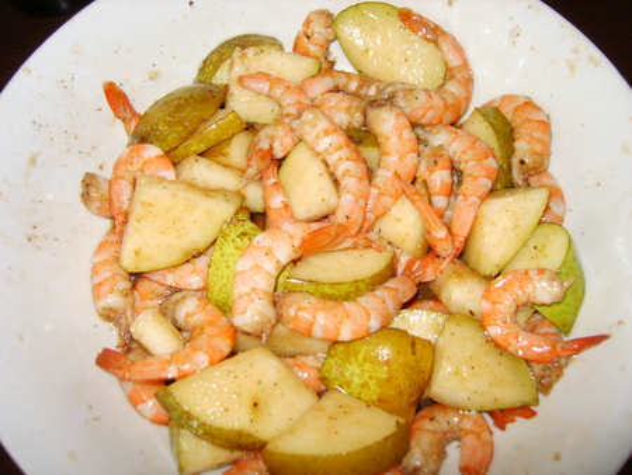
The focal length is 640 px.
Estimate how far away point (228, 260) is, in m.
0.262
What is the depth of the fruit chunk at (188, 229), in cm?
27.3
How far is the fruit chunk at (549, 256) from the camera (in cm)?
27.6
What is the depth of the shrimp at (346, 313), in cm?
25.3
